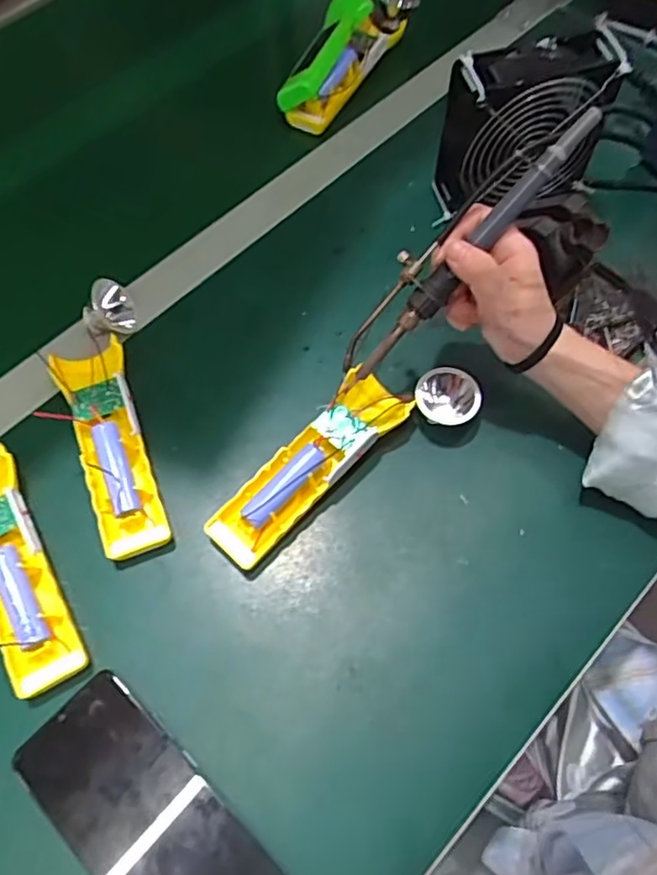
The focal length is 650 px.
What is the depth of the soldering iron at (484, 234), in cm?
39.7
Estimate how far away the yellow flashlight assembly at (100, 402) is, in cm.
46.0
